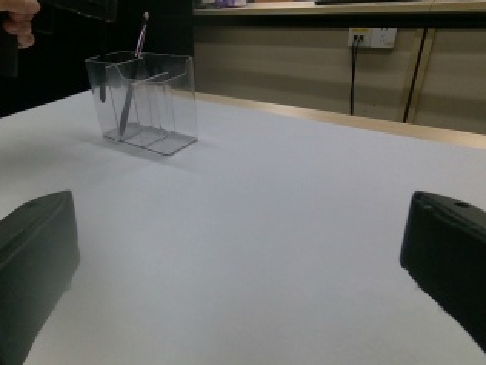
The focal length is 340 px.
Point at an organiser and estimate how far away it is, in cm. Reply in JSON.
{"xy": [142, 85], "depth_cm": 35.6}
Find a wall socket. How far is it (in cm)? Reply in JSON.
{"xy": [377, 37], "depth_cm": 127.4}
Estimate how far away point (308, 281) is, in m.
0.214
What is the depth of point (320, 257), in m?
0.231
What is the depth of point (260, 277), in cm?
21.9
